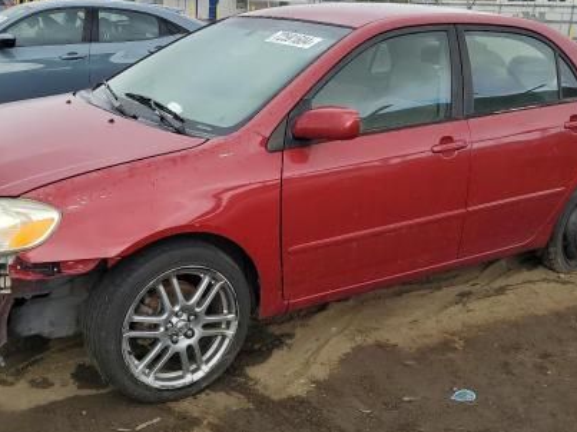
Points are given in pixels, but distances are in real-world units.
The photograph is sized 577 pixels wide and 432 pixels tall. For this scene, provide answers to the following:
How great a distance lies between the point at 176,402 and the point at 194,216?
88 centimetres

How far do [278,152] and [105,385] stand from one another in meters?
1.34

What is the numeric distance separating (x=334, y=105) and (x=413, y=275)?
1084mm

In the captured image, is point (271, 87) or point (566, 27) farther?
point (566, 27)

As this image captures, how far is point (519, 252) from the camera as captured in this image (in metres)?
4.47

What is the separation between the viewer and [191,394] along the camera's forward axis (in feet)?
10.5

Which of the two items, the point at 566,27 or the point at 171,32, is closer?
the point at 171,32

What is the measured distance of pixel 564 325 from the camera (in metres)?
4.16

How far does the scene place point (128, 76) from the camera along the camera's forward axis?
4146 millimetres

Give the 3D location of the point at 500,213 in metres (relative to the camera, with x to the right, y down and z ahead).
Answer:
(1.21, -0.01, 4.11)

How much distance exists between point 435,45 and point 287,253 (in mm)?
1451

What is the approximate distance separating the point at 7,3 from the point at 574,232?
1343 centimetres

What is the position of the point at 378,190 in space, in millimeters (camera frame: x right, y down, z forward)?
(440, -122, 3491)

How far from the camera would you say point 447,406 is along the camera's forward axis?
10.7 ft

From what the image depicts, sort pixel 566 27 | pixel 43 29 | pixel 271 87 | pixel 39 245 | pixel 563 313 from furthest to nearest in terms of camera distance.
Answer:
1. pixel 566 27
2. pixel 43 29
3. pixel 563 313
4. pixel 271 87
5. pixel 39 245

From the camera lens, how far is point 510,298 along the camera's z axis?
4.47 metres

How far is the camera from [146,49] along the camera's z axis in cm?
828

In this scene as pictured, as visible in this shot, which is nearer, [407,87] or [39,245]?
[39,245]

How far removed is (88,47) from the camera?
8028 mm

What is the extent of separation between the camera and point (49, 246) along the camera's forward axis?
269 centimetres

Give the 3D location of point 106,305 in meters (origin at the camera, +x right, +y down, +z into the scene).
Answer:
(-0.74, 0.36, 2.87)

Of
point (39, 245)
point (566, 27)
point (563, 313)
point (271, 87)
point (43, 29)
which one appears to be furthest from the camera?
point (566, 27)

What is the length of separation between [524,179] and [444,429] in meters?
1.70
